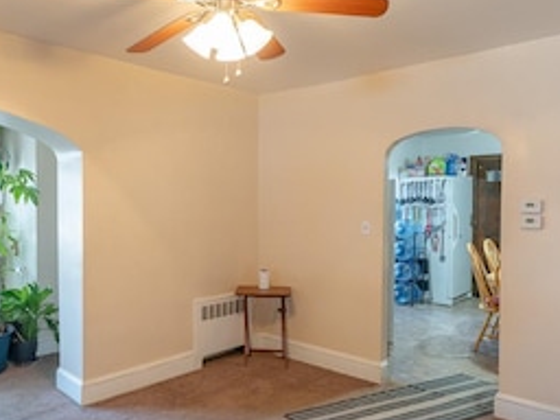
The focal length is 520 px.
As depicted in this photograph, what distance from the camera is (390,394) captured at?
12.9 feet

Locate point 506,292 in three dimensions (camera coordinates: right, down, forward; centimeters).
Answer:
(143, 52, 358)

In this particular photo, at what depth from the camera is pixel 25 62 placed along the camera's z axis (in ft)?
9.99

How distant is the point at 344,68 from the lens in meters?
3.93

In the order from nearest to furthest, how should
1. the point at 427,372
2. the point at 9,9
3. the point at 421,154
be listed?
the point at 9,9 → the point at 427,372 → the point at 421,154

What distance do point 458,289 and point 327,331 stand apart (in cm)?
394

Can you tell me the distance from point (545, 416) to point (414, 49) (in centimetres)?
243

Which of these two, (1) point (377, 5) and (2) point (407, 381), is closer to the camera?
(1) point (377, 5)

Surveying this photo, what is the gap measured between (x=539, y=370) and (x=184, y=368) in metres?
2.47

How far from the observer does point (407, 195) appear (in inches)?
302

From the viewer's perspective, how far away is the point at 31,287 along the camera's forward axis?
14.6 ft

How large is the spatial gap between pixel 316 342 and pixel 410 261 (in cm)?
331

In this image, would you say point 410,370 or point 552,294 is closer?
point 552,294

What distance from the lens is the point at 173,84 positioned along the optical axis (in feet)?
13.2

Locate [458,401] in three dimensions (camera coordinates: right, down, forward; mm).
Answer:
(1219, 1347, 3890)

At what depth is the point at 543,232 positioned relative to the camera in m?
3.43

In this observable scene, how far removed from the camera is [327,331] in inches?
177

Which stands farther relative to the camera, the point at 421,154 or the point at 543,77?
the point at 421,154

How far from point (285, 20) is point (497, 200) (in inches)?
237

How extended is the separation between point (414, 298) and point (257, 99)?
4101 mm

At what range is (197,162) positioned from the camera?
4.25m

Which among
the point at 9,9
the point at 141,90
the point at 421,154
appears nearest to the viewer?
the point at 9,9

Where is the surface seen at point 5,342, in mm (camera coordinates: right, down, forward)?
(-2323, 1103, 4124)
